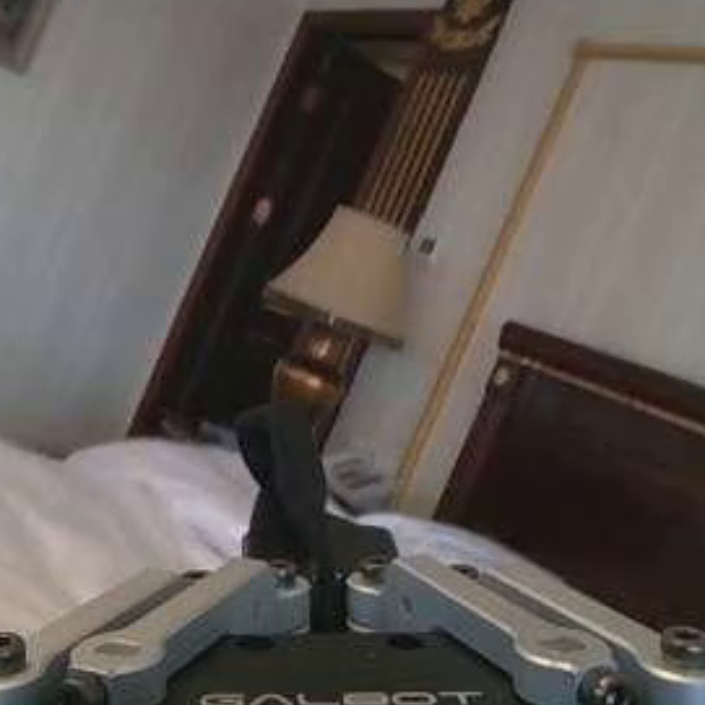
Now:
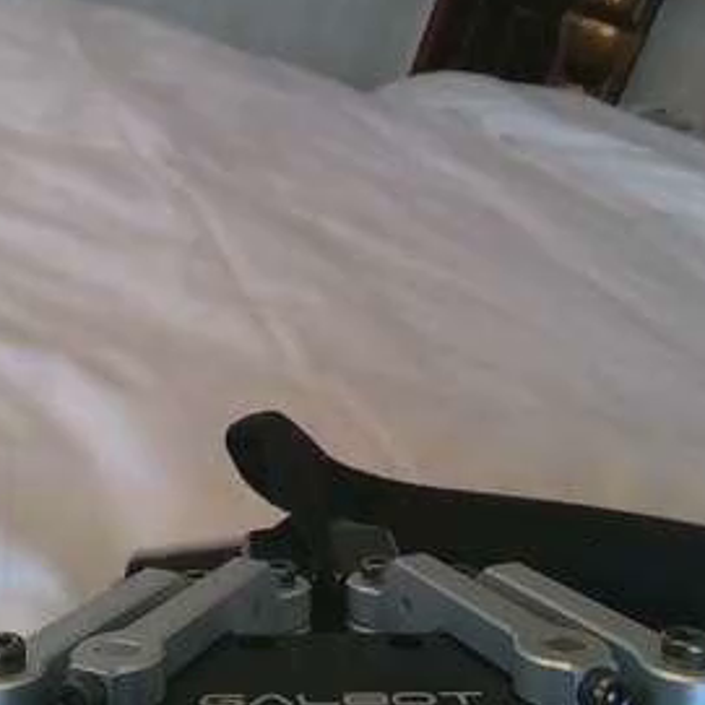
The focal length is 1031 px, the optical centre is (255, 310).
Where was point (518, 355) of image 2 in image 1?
out of view
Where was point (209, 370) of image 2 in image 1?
out of view
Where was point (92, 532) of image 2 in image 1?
out of view
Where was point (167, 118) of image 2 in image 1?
out of view
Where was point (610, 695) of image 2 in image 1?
on the gripper
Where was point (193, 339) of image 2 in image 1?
out of view
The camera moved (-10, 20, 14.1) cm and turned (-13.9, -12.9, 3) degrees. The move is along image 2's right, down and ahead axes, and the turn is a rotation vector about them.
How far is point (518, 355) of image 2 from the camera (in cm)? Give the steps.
Match in image 1: out of view, so can't triangulate
Depth ≈ 60.1 cm
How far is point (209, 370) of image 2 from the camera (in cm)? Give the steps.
Match in image 1: out of view, so can't triangulate
Depth ≈ 42.6 cm
